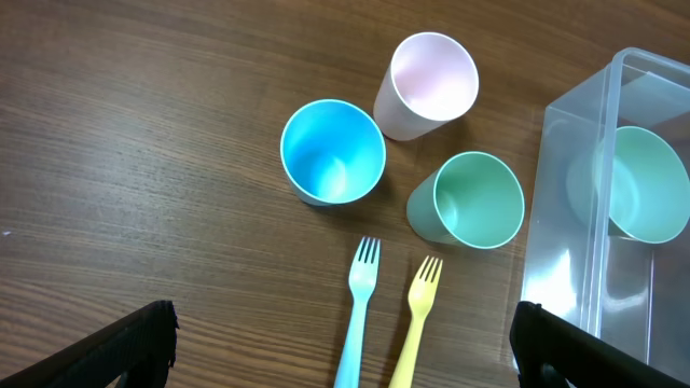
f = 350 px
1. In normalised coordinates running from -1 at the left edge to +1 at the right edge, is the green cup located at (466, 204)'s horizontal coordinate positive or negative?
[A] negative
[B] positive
[B] positive
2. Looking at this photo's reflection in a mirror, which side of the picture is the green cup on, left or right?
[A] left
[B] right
[A] left
